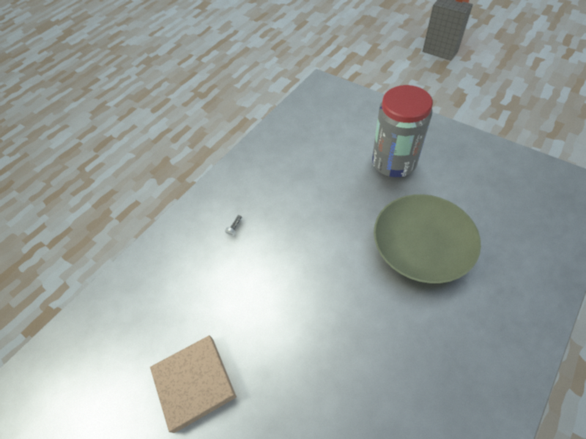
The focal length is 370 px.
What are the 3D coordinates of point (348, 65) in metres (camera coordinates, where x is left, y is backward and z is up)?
(-0.300, -2.020, 0.836)

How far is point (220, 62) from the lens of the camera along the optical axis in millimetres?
2127

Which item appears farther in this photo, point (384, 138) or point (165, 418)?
point (384, 138)

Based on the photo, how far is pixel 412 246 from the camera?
60.5cm

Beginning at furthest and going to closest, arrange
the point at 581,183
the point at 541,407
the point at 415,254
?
1. the point at 581,183
2. the point at 415,254
3. the point at 541,407

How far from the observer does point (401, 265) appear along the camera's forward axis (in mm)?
580

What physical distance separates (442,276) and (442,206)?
12.6cm

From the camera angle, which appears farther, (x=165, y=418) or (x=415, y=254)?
(x=415, y=254)

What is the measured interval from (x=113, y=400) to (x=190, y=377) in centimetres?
11.6

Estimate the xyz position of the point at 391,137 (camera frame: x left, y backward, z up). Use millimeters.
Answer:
(-162, -611, 134)

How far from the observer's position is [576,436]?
1031 millimetres

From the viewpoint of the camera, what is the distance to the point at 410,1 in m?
2.328

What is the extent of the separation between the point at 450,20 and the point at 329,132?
1495 millimetres

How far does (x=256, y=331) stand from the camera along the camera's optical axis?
0.554 m

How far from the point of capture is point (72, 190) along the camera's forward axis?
1678 millimetres

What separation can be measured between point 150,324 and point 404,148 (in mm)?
495

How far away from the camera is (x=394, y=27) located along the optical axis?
7.166 feet
